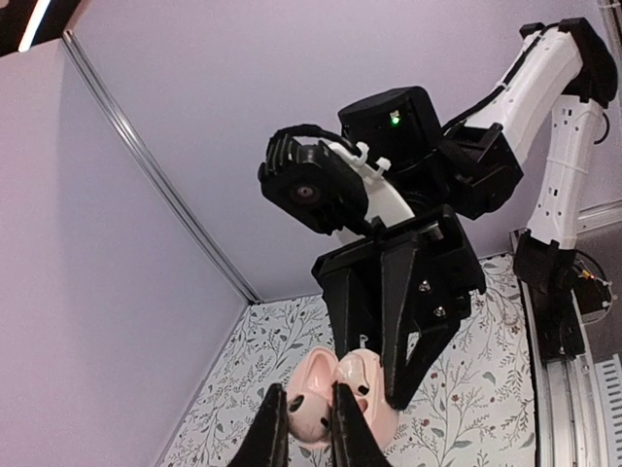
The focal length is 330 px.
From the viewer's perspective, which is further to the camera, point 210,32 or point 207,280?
point 207,280

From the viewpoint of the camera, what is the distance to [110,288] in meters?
0.638

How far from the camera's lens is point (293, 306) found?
32.00 inches

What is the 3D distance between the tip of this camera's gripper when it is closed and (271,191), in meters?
0.095

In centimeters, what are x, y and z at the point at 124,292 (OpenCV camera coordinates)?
(-41.6, 14.3, 66.6)

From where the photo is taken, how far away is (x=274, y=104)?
0.618m

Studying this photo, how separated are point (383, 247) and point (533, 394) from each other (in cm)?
37.6

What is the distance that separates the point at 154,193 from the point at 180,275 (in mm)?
226

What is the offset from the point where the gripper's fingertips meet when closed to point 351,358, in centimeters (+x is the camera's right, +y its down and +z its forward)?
(1.8, 0.4, 4.2)

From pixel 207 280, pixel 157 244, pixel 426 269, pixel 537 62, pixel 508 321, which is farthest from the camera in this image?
pixel 207 280

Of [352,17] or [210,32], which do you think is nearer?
[352,17]

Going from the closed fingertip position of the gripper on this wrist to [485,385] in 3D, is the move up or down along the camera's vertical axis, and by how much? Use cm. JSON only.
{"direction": "down", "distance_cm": 17.5}

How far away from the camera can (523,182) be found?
53.4 centimetres

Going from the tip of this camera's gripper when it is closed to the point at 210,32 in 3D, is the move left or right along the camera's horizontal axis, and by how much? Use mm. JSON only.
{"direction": "left", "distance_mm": 195}

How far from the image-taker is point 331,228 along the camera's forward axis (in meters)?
0.178

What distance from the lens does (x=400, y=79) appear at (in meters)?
0.516

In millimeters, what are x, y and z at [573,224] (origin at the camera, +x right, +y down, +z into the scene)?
(338, -6, 329)

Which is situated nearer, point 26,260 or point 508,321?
point 508,321

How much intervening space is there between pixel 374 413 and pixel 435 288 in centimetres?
7.9

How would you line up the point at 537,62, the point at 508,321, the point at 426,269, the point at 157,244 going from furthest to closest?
the point at 157,244, the point at 508,321, the point at 537,62, the point at 426,269

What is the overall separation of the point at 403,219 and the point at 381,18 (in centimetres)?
44.2

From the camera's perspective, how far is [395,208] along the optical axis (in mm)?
189

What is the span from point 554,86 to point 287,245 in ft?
2.185

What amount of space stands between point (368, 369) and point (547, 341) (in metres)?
0.426

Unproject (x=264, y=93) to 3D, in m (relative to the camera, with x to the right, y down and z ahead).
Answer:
(-0.085, -0.264, 0.610)

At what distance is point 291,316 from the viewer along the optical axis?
787 mm

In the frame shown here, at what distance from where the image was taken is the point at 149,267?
0.737m
